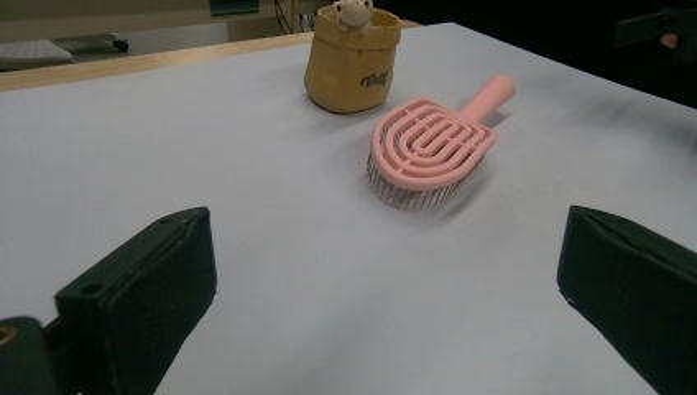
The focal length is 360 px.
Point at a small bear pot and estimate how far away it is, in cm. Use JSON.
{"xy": [352, 53], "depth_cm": 29.7}
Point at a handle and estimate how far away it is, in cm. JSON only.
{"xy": [497, 91], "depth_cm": 34.7}
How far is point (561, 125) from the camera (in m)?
0.377
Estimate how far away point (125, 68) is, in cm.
39.3
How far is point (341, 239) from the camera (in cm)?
21.5
